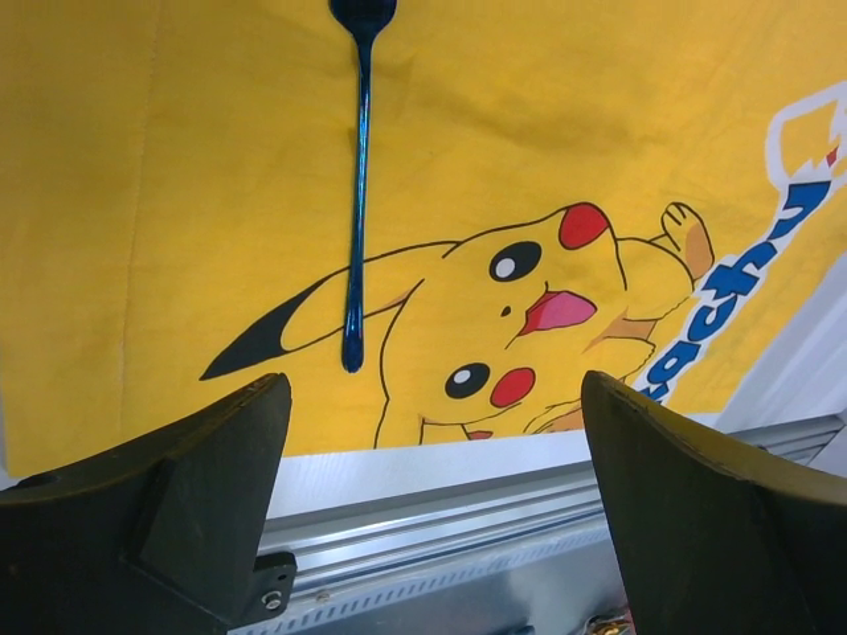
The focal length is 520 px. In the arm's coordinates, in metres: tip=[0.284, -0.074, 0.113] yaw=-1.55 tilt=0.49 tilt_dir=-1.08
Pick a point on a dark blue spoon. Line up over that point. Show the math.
Dark blue spoon: pixel (363, 19)
Spot straight below the gripper: (335, 237)
Offset right in the image ≈ 0.019 m
Offset up in the image ≈ 0.081 m
Image right, in the arm's axes = (cos(yaw), sin(yaw)) = (cos(-1.55), sin(-1.55)) = (0.021, -1.000)
Image up, in the arm's axes = (-sin(yaw), cos(yaw)) = (1.000, 0.021)
Move = offset right × image right + offset up × image up = 0.019 × (0.021, -1.000) + 0.081 × (1.000, 0.021) = (0.081, -0.017) m
New position = tip + move = (0.284, -0.074) + (0.081, -0.017) = (0.365, -0.091) m
Distance to move = √(0.081² + (-0.017)²) = 0.083 m
Already lined up (within 0.02 m)? 0.083 ≥ 0.02, so no
